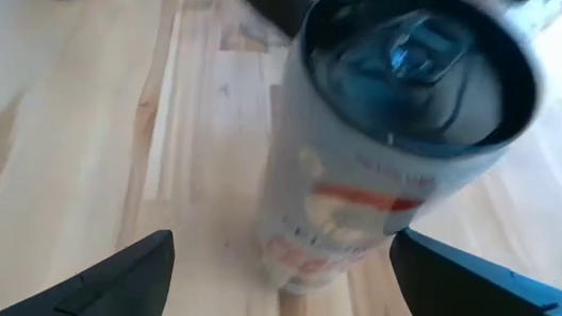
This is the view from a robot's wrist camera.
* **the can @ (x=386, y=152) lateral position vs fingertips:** Right: 0.02 meters.
